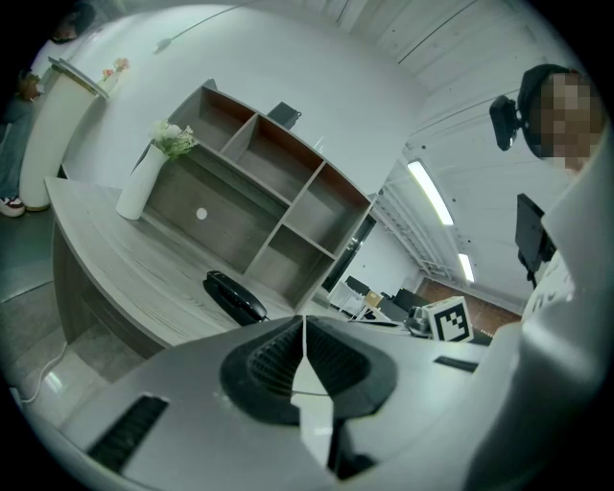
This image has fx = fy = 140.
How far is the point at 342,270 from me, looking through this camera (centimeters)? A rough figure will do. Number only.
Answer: 370
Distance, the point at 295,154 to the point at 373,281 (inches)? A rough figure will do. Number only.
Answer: 165
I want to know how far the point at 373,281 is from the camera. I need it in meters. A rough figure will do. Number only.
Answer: 3.94
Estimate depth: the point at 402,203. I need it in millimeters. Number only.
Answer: 2549
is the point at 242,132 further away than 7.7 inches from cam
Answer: Yes.
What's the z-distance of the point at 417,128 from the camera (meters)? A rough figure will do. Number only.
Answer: 1.17
